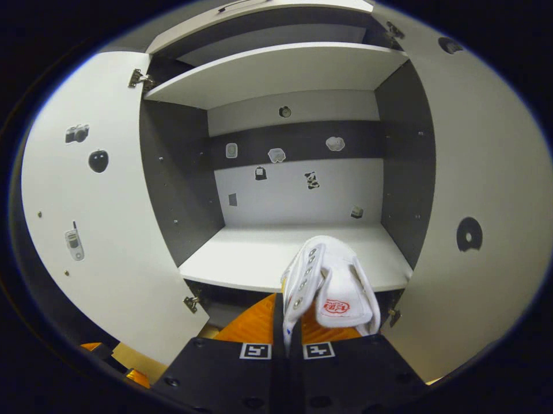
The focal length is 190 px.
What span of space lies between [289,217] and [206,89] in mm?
464

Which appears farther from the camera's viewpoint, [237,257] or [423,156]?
[237,257]

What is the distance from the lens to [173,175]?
1.190ft

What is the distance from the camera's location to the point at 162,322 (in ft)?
0.81

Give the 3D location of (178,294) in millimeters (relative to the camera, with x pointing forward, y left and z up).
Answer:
(322, 218, -215)

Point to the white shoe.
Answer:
(332, 284)

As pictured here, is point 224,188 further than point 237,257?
Yes

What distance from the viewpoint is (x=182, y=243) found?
384 mm

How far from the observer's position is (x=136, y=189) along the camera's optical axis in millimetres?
256

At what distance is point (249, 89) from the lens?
1.231ft

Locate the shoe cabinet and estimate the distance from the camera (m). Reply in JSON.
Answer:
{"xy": [289, 75], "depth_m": 0.302}

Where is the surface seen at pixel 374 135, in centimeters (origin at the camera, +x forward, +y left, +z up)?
(41.4, -26.3, 22.1)

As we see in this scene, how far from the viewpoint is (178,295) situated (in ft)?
1.06

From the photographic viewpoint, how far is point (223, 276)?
13.14 inches

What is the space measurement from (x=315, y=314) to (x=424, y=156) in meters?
0.29

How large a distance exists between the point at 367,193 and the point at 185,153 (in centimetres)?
50.3

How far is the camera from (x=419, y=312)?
171 mm

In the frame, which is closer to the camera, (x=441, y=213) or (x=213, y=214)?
(x=441, y=213)

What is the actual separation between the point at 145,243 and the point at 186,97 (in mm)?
379
